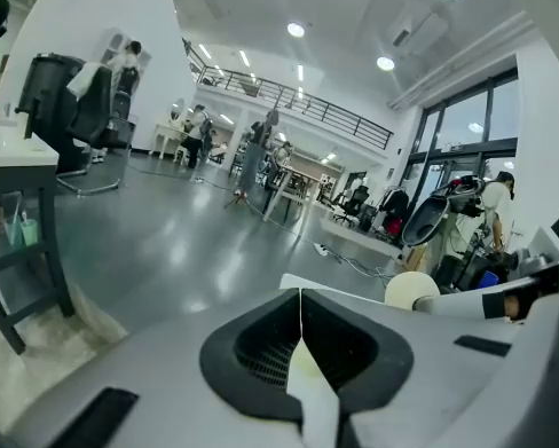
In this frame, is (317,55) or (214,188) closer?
(214,188)

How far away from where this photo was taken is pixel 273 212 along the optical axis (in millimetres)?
2831

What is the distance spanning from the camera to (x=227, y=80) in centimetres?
532.2

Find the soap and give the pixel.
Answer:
(410, 290)

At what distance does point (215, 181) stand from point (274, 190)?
159.1cm

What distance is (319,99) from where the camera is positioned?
16.981ft

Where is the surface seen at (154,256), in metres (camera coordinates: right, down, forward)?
(-0.727, 0.198, 0.910)

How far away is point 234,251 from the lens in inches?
52.82

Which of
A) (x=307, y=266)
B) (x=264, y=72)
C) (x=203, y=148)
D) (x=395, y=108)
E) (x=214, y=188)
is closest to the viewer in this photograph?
(x=307, y=266)

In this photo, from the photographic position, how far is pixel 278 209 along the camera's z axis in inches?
126.21

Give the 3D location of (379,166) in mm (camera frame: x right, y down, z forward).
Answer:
(3622, -2042, 5417)

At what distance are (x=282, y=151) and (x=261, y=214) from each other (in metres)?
2.611

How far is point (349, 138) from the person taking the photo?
5.243 meters

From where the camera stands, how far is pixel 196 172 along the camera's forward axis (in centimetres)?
354.3

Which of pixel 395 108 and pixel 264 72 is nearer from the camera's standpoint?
pixel 395 108

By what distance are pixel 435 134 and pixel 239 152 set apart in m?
6.066

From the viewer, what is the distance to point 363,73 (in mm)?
4156

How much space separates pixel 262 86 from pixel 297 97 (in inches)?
55.26
